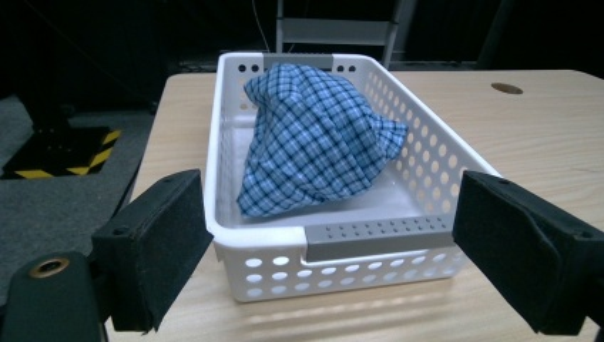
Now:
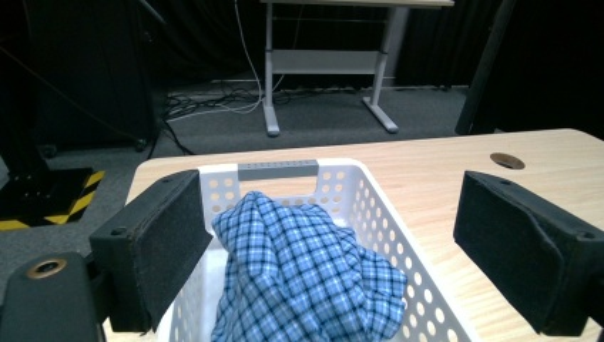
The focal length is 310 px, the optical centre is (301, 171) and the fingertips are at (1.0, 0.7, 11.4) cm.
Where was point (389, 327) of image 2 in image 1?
[391, 147]
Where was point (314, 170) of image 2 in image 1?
[329, 63]
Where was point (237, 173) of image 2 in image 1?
[262, 59]
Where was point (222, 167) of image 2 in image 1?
[249, 54]
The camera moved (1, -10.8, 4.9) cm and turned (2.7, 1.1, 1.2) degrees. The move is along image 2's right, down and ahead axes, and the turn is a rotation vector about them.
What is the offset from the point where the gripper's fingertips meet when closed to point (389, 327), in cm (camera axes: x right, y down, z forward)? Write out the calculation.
Same point in image 1: (391, 147)
Lens distortion: small
Corrected for the turn = (391, 147) rotated by (-2.7, -1.1, -1.2) degrees = (384, 160)
Parallax in y = 160 − 327 = -167 px
Pixels from centre = 160 − 171 = -11 px
Depth = (focal length × move down − pixels from centre × move ahead) / parallax = (310 × (-10.8) − (-11) × 4.9) / (-167) = (-3348 − (-53.9)) / (-167) = -3294.1 / (-167) = 19.7 cm
Right of the camera = (x − centre x) × depth / focal length = (389 − 301) × 19.7 / 310 = 5.6 cm
Down from the camera = (y − centre y) × depth / focal length = (327 − 171) × 19.7 / 310 = 9.9 cm
Offset = (right, down, depth) − fingertips = (5.6, 9.9, 19.7) − (1.0, 0.7, 11.4) = (4.6, 9.2, 8.3) cm
Would closing now pinch that exact spot? no
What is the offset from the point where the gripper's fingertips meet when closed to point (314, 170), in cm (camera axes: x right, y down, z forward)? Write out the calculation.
Same point in image 1: (329, 63)
Lens distortion: small
Corrected for the turn = (329, 63) rotated by (-2.7, -1.1, -1.2) degrees = (321, 79)
Parallax in y = 79 − 170 = -91 px
Pixels from centre = 79 − 171 = -92 px
Depth = (focal length × move down − pixels from centre × move ahead) / parallax = (310 × (-10.8) − (-92) × 4.9) / (-91) = (-3348 − (-450.8)) / (-91) = -2897.2 / (-91) = 31.8 cm
Right of the camera = (x − centre x) × depth / focal length = (314 − 301) × 31.8 / 310 = 1.3 cm
Down from the camera = (y − centre y) × depth / focal length = (170 − 171) × 31.8 / 310 = -0.1 cm
Offset = (right, down, depth) − fingertips = (1.3, -0.1, 31.8) − (1.0, 0.7, 11.4) = (0.3, -0.8, 20.4) cm
Would closing now pinch that exact spot? no
